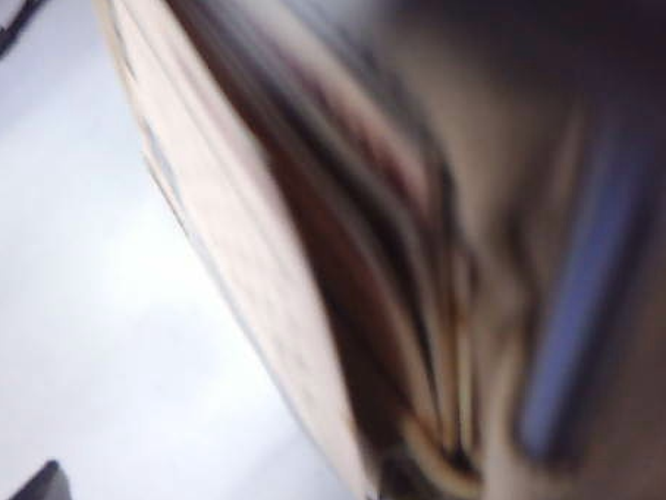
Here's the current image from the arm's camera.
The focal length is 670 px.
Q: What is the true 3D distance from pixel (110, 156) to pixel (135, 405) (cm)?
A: 11.6 cm
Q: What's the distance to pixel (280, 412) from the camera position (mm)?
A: 196 mm
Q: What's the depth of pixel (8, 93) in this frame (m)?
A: 0.349 m
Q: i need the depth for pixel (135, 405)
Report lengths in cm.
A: 22.1 cm
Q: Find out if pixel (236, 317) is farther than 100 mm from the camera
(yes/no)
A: yes
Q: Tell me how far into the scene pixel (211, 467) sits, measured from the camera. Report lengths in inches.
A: 7.8 in
